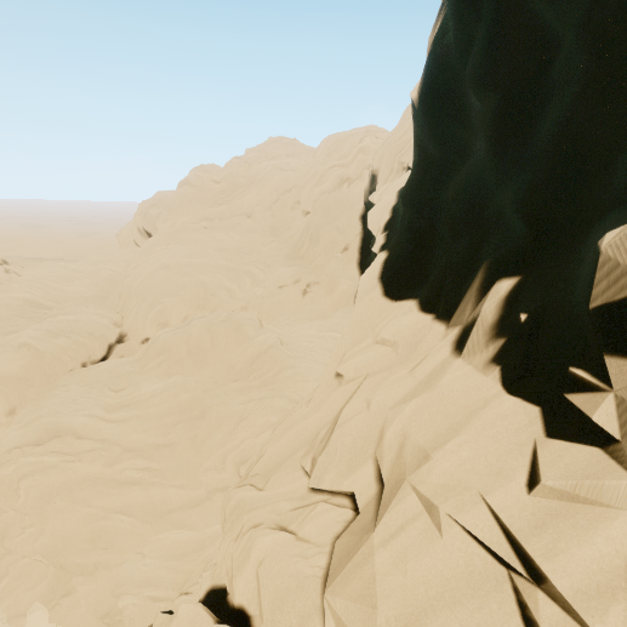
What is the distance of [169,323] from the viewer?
102ft

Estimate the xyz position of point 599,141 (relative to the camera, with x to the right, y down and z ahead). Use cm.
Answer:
(312, -187, 442)

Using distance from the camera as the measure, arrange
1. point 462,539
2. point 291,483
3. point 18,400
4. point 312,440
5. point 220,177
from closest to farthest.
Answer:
1. point 462,539
2. point 291,483
3. point 312,440
4. point 18,400
5. point 220,177

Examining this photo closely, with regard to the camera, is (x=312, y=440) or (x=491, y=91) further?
(x=312, y=440)

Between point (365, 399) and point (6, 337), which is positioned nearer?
point (365, 399)

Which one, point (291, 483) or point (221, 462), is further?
point (221, 462)

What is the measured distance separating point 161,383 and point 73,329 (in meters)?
9.84

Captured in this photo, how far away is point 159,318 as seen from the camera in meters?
30.4

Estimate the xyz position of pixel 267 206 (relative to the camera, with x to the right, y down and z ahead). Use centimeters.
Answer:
(-427, -972, 3607)

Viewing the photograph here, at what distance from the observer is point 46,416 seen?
2176cm

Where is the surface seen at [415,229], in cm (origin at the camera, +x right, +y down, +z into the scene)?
(250, -204, 976)

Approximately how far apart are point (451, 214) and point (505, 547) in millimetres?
6081

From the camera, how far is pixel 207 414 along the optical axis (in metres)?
21.9

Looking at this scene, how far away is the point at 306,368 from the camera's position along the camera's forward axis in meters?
22.7

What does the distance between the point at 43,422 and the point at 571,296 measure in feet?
85.1

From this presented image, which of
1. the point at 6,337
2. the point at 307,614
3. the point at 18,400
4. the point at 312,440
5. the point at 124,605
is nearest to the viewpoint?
the point at 307,614

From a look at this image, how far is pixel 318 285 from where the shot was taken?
3294 cm

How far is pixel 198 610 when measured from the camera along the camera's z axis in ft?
19.5

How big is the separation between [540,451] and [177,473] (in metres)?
20.9

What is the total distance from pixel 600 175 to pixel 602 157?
0.20 meters

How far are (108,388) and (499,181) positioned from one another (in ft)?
81.8

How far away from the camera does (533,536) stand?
11.4ft

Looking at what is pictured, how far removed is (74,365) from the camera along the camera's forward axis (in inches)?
1058
